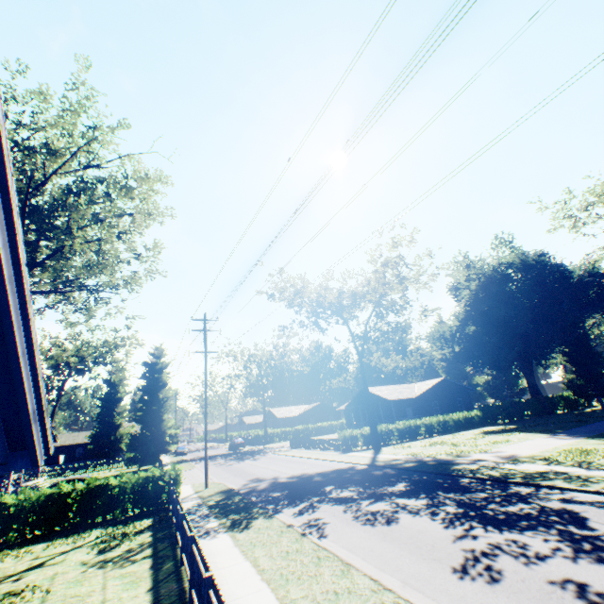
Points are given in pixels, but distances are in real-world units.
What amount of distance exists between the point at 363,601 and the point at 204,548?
5.88 metres

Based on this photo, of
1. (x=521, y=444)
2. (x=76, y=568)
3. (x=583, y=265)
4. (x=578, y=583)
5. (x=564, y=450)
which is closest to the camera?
(x=578, y=583)

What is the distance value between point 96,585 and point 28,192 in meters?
17.5

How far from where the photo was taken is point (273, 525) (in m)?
10.7

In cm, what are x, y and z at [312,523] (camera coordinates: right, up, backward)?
(38, -784, -1070)

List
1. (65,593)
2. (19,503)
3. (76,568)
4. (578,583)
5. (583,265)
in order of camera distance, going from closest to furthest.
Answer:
1. (578,583)
2. (65,593)
3. (76,568)
4. (19,503)
5. (583,265)

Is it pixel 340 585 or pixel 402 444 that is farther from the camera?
pixel 402 444

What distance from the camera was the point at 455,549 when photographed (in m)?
7.48

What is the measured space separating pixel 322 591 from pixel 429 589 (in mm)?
2158

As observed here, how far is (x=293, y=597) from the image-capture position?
20.1ft

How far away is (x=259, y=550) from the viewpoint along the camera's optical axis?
8.66 metres

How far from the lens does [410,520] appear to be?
9.74m

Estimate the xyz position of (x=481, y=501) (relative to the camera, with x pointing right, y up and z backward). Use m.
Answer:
(6.33, -7.03, -10.63)

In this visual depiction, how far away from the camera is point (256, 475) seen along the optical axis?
2250cm

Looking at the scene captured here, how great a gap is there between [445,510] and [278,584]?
6.51 m

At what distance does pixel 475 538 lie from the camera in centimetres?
793

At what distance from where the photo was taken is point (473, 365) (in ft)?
149

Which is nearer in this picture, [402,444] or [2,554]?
[2,554]

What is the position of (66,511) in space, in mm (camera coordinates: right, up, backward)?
(-11007, -9772, -14117)

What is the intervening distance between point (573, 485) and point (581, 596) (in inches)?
293

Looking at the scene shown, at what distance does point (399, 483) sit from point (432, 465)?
12.6ft

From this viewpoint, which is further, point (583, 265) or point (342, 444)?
point (583, 265)

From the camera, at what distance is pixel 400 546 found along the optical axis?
8.02m
